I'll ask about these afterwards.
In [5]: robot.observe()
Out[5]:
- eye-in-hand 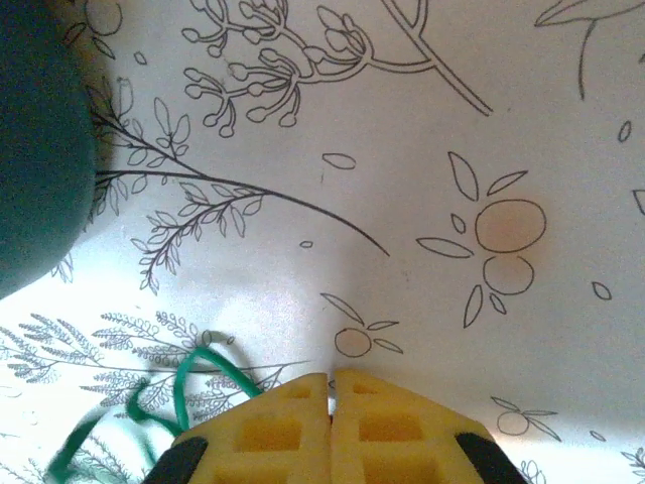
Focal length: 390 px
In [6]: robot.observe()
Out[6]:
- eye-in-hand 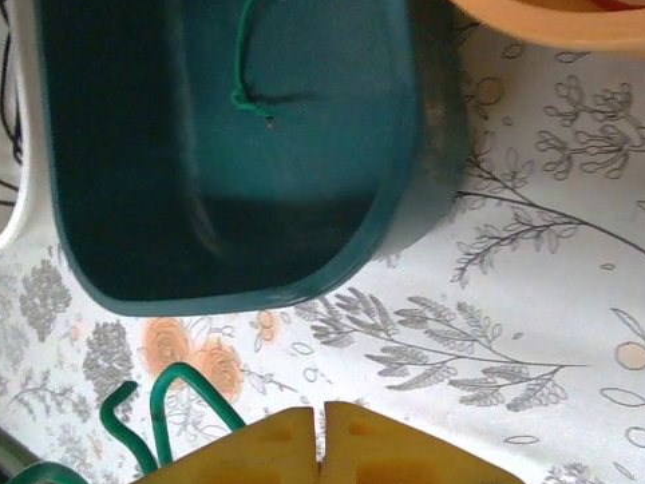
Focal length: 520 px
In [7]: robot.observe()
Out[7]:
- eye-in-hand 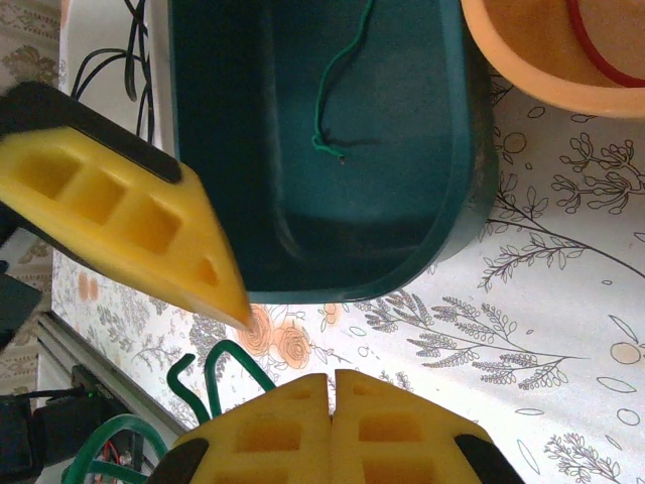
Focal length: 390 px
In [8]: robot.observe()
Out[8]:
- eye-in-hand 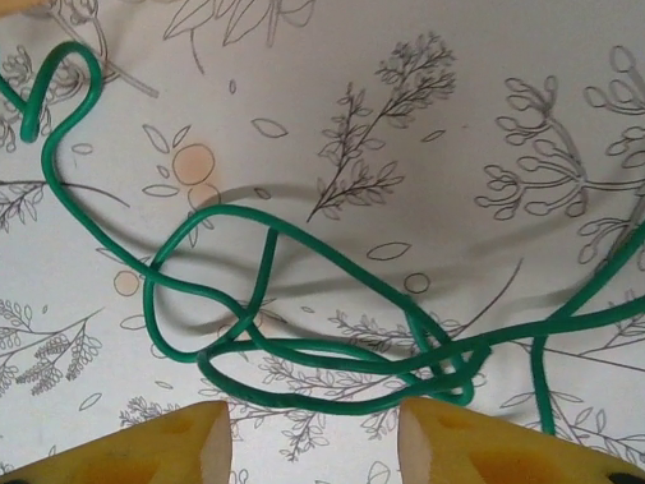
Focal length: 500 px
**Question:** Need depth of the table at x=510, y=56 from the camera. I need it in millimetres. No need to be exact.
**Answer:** The table at x=510, y=56 appears at a camera distance of 118 millimetres.

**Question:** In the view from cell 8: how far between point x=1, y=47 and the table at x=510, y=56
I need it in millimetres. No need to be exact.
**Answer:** The 3D distance between point x=1, y=47 and the table at x=510, y=56 comes to 142 millimetres.

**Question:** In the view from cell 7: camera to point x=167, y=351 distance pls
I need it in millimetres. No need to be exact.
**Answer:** Relative to the camera, point x=167, y=351 sits at a depth of 363 millimetres.

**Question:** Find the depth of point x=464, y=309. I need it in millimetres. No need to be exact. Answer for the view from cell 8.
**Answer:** The depth at point x=464, y=309 is 131 millimetres.

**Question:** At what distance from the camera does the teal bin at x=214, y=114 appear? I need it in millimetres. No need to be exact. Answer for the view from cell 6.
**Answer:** The estimated depth of the teal bin at x=214, y=114 from the camera is 240 millimetres.

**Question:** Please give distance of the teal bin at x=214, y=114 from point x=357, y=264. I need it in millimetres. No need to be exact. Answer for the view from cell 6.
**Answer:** The Euclidean distance from the teal bin at x=214, y=114 to point x=357, y=264 measures 145 millimetres.

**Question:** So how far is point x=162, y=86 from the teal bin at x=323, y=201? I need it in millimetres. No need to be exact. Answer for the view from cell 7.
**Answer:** The real-world distance between point x=162, y=86 and the teal bin at x=323, y=201 is approximately 116 millimetres.

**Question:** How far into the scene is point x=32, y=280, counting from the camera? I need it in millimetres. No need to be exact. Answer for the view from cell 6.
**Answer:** In camera coordinates, point x=32, y=280 has a depth of 364 millimetres.

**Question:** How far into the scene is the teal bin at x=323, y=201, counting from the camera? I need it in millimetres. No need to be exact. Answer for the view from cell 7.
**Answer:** The distance from the camera to the teal bin at x=323, y=201 is 233 millimetres.

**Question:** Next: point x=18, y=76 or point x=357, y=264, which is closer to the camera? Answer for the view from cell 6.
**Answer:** Of point x=18, y=76 and point x=357, y=264, the camera is closer to point x=357, y=264.

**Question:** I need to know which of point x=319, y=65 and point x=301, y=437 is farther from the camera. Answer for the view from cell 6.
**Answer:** Comparing how far point x=319, y=65 and point x=301, y=437 are from the camera, the farther is point x=319, y=65.

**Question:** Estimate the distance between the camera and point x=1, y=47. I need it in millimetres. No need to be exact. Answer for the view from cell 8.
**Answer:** The camera is separated from point x=1, y=47 by 143 millimetres.

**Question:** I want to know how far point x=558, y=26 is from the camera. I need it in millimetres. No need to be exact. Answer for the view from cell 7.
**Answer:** The camera sees point x=558, y=26 at a depth of 147 millimetres.

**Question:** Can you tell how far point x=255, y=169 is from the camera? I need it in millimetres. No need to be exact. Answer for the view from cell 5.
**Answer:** Point x=255, y=169 has a depth from the camera of 84 millimetres.

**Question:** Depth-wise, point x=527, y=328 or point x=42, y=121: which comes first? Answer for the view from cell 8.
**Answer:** Between point x=527, y=328 and point x=42, y=121, the one closer to the camera is point x=527, y=328.

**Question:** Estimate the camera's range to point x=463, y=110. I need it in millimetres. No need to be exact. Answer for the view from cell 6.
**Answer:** From where the picture was taken, point x=463, y=110 is about 168 millimetres away.

